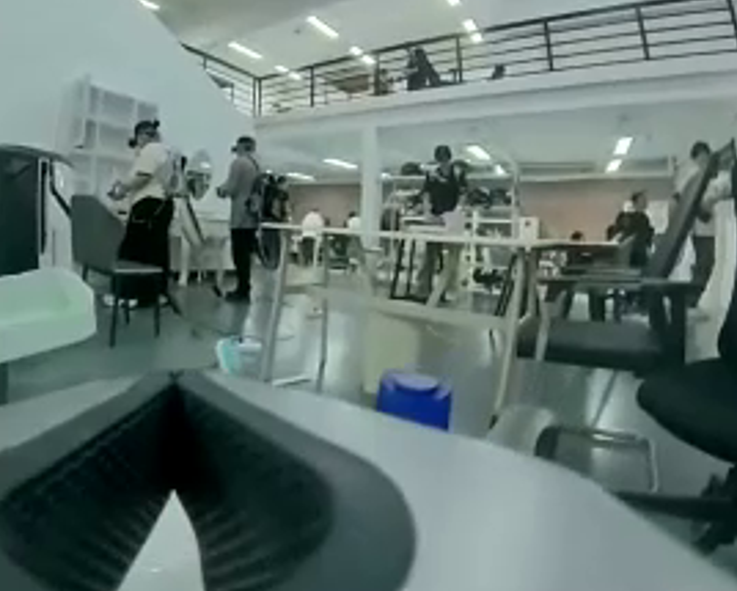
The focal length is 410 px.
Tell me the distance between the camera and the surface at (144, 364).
1.82 metres.
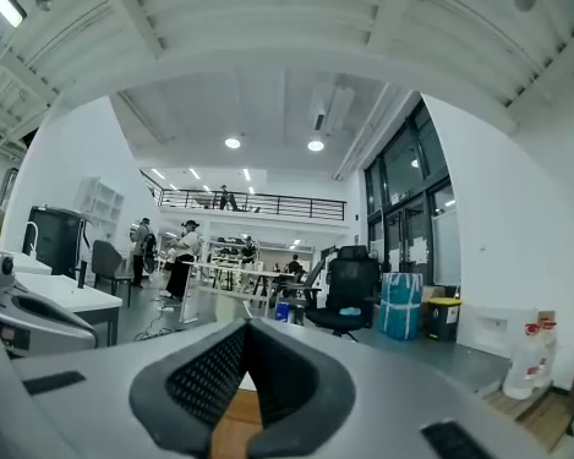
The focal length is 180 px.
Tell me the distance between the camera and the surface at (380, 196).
5.37 metres.
